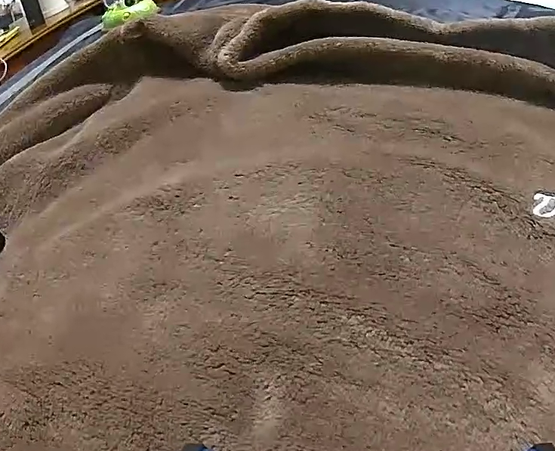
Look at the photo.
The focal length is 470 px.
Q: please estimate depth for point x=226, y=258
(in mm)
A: About 162mm.
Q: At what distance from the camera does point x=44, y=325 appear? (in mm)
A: Maybe 160mm.
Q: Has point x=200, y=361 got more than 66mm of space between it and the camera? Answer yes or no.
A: yes
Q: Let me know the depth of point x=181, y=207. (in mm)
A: Around 192mm.
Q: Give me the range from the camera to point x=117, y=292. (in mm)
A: 161mm or so.
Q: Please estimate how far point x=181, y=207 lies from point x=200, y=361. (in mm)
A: Roughly 78mm.
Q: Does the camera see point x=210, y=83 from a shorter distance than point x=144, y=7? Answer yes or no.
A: yes
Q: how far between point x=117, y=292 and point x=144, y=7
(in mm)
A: Looks like 446mm.
